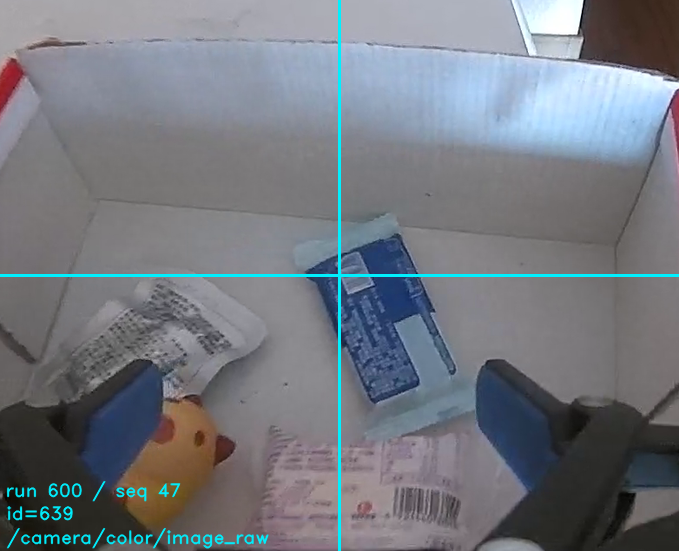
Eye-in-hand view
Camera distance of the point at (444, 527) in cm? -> 20.4 cm
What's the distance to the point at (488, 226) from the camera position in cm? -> 29.8 cm
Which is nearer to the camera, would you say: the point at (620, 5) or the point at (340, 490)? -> the point at (340, 490)
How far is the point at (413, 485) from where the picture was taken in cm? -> 21.1 cm
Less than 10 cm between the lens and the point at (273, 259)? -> no
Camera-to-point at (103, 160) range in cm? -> 30.4 cm
